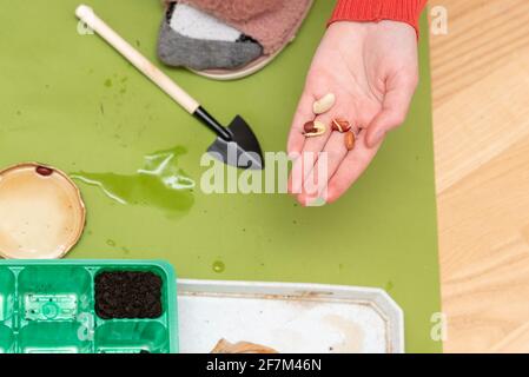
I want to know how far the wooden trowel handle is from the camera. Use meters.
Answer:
1.117
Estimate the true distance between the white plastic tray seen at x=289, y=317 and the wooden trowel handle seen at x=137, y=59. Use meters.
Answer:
0.270
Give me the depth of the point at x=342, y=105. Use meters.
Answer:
1.056
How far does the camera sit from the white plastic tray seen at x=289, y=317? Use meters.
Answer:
1.090
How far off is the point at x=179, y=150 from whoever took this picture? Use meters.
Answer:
1.119
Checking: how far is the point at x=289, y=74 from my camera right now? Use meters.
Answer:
1.141
